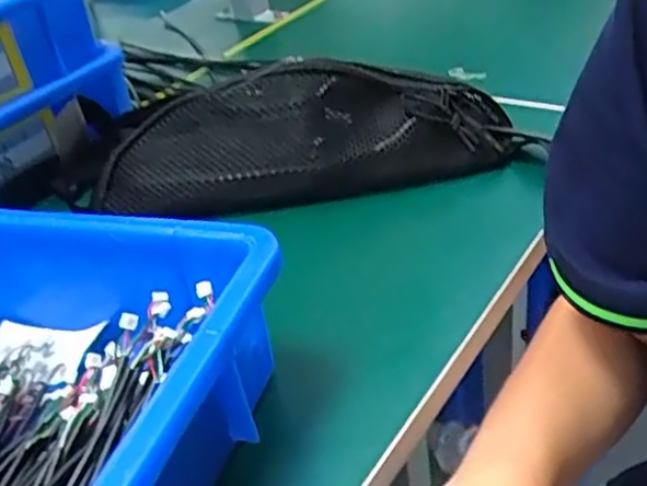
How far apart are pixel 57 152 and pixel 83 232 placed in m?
0.189

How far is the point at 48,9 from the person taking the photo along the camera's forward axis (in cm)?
52.6

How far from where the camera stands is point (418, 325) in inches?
14.88

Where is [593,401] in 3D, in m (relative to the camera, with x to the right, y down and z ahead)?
(0.131, 0.077, 0.346)

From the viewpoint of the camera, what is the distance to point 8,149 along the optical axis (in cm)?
51.8

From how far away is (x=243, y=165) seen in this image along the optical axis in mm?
468

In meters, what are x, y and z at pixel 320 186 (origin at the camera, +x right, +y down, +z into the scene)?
(-0.002, -0.037, 0.473)

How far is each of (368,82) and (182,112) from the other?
125 millimetres

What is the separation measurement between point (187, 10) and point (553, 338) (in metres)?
0.666

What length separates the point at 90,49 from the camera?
0.541m

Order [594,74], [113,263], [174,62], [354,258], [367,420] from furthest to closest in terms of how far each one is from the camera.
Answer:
1. [174,62]
2. [354,258]
3. [113,263]
4. [367,420]
5. [594,74]

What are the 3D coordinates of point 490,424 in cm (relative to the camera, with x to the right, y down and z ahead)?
(8.0, 8.6, 34.1)

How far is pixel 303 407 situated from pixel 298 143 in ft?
0.614

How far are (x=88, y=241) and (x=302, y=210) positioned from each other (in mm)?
154

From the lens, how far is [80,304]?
0.408m

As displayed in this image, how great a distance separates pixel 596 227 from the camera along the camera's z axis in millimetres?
313

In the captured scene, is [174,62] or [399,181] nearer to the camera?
[399,181]

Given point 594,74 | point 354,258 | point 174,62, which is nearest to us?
point 594,74

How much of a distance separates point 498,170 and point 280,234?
0.151m

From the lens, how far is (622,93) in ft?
0.935

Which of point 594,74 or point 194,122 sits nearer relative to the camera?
point 594,74

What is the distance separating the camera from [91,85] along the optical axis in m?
0.560

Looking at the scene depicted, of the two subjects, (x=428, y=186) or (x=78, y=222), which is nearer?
(x=78, y=222)
